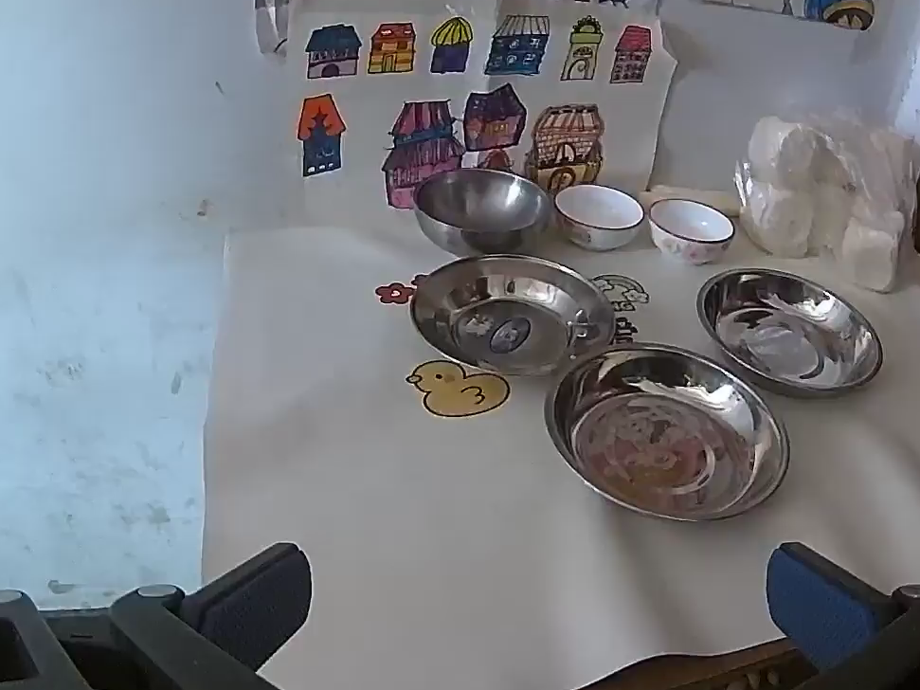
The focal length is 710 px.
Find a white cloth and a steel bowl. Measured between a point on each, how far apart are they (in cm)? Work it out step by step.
White cloth: pixel (475, 579), depth ≈ 39.7 cm
Steel bowl: pixel (659, 429), depth ≈ 50.1 cm
Offset across the image ≈ 14.7 cm
Depth offset = 50.1 - 39.7 = 10.4 cm
Distance = sqrt(offset across the image^2 + depth offset^2) = sqrt(14.7^2 + 10.4^2) = 18.0 cm
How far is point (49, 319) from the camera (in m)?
0.63
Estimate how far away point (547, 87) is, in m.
0.65
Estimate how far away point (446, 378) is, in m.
0.52
